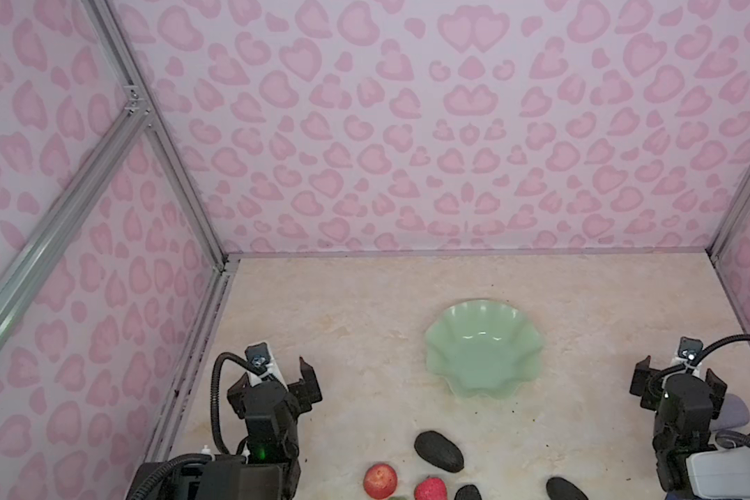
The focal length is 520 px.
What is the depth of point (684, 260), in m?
1.229
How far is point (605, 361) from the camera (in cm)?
104.7
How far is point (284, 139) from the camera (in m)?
1.039
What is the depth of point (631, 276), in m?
1.200
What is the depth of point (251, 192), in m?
1.133
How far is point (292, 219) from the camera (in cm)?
119.4
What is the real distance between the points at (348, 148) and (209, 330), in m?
0.491
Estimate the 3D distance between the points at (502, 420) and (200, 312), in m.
0.731
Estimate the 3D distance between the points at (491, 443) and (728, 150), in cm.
76.2
